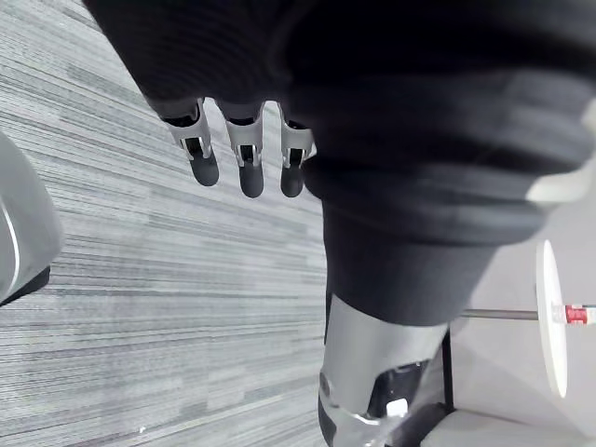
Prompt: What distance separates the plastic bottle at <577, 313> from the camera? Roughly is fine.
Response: 853 mm

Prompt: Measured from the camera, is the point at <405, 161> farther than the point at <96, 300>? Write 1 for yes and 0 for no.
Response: 0

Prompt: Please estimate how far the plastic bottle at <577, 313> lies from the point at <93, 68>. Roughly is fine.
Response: 1421 mm

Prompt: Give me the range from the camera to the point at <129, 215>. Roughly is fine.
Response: 564 mm

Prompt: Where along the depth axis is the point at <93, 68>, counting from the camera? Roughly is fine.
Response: 538 mm

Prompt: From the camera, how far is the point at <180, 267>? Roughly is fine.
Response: 629 mm

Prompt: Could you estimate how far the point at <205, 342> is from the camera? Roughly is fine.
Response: 657 mm

